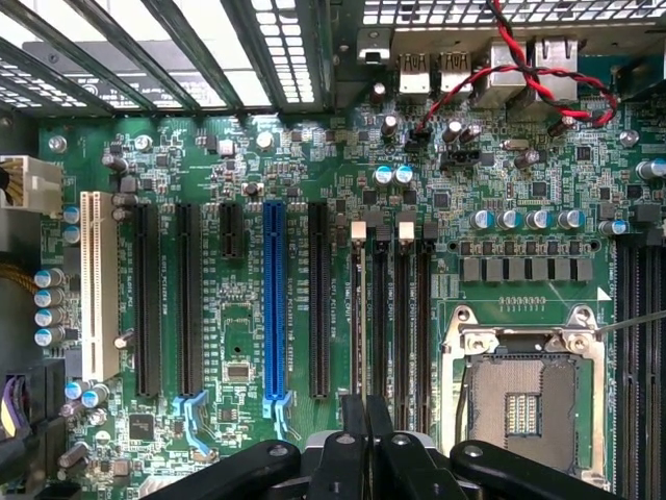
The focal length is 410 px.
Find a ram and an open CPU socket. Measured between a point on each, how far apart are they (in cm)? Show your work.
Ram: at (359, 314), depth ≈ 19.3 cm
Open CPU socket: at (526, 400), depth ≈ 19.2 cm
Offset across the image ≈ 8.8 cm
Depth offset = 19.3 - 19.2 = 0.1 cm
Total distance = sqrt(offset across the image^2 + depth offset^2) = sqrt(8.8^2 + 0.1^2) = 8.8 cm
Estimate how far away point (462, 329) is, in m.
0.191
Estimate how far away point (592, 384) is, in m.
0.191
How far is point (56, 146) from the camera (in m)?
0.196
